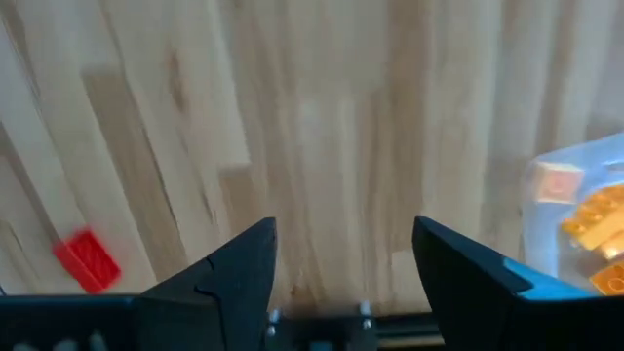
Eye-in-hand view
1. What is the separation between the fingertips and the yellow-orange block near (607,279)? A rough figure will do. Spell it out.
Thirty-seven centimetres
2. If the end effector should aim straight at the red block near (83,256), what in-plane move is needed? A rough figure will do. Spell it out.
Left by twenty-six centimetres / down by fourteen centimetres
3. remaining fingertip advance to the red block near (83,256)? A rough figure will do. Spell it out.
Eighteen centimetres
